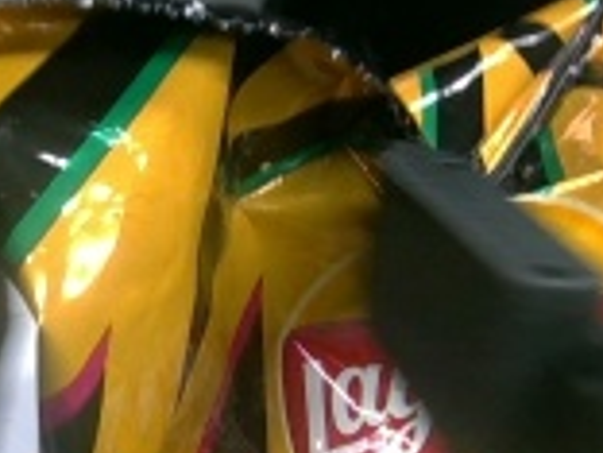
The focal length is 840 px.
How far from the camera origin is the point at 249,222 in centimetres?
10.1

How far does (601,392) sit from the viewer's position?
79mm

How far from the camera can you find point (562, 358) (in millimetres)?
83

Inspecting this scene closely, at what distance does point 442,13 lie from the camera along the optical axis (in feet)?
5.28

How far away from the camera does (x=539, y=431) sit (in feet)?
0.28

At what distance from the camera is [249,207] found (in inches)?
3.99
